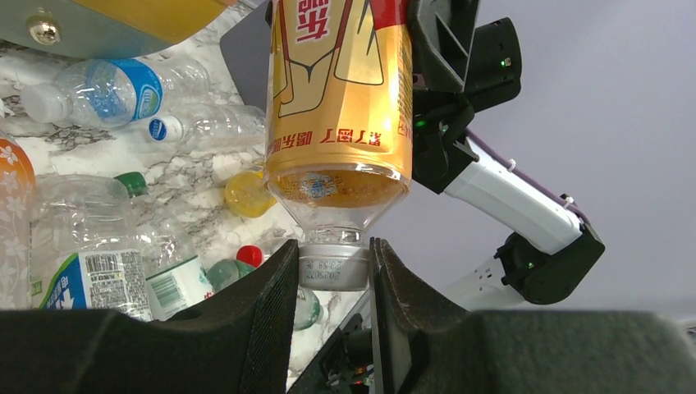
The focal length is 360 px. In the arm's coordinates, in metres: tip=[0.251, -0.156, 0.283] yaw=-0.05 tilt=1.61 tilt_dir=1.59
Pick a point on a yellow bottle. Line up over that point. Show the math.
Yellow bottle: pixel (249, 200)
Where the gripper would land: (333, 245)
Gap right in the image ≈ 0.139 m (measured in the arm's xy plane; from this camera angle, the point appears left of the landing spot)
Gap up in the image ≈ 0.262 m
Image right, in the arm's axes = (cos(yaw), sin(yaw)) = (cos(-0.05), sin(-0.05)) = (0.999, -0.050)
Image up, in the arm's axes = (-sin(yaw), cos(yaw)) = (0.050, 0.999)
Move = gap right × image right + gap up × image up = 0.139 × (0.999, -0.050) + 0.262 × (0.050, 0.999) = (0.152, 0.255) m
New position = tip + move = (0.251, -0.156) + (0.152, 0.255) = (0.403, 0.099) m
Length of the move = √(0.152² + 0.255²) = 0.297 m
Lined up to begin with (within 0.02 m)? 0.297 ≥ 0.02, so no
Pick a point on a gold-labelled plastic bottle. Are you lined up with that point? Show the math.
Gold-labelled plastic bottle: pixel (339, 147)
Where the gripper would land: (333, 245)
Gap right in the image ≈ -0.036 m
Gap up in the image ≈ 0.011 m
Image right, in the arm's axes = (cos(yaw), sin(yaw)) = (cos(-0.05), sin(-0.05)) = (0.999, -0.050)
Image up, in the arm's axes = (-sin(yaw), cos(yaw)) = (0.050, 0.999)
Move = gap right × image right + gap up × image up = -0.036 × (0.999, -0.050) + 0.011 × (0.050, 0.999) = (-0.035, 0.013) m
New position = tip + move = (0.251, -0.156) + (-0.035, 0.013) = (0.216, -0.143) m
Length of the move = √((-0.035)² + 0.013²) = 0.037 m
Lined up (within 0.02 m)? 0.037 ≥ 0.02, so no
